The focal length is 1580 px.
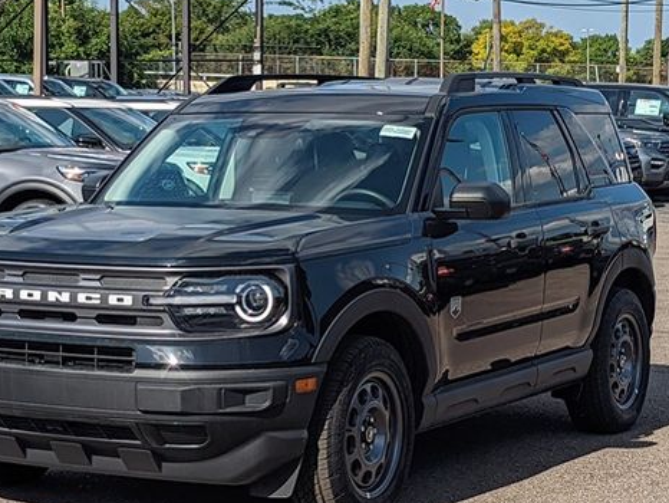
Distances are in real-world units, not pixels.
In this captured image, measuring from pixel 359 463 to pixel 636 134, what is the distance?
21695mm

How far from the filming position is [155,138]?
7.97m

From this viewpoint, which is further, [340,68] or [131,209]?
[340,68]

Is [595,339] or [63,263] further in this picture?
[595,339]

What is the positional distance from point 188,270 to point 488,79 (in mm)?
2840

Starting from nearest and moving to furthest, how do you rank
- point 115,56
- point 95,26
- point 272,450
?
point 272,450 → point 115,56 → point 95,26

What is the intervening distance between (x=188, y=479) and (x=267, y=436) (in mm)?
366

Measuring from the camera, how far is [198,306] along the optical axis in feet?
19.5

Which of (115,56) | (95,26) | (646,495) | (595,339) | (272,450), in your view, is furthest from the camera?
(95,26)

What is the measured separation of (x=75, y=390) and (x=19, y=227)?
1.00 metres

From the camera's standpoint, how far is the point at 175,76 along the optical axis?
53.2 metres

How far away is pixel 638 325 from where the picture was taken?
880 centimetres

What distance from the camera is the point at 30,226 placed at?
6.64 metres

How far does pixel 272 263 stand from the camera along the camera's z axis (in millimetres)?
6027

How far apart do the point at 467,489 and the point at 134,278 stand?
207 centimetres

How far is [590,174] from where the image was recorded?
8717 millimetres

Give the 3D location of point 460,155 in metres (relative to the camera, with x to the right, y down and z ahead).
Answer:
(0.59, -0.45, 7.47)

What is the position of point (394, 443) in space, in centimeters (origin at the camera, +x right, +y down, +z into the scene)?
(25, 80, 660)

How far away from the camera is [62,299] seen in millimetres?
6056

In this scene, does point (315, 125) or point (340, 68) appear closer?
point (315, 125)

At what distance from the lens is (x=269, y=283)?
599 centimetres

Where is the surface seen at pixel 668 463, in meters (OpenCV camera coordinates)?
(1.64, 1.04, 7.80)

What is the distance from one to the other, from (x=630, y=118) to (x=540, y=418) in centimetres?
2057
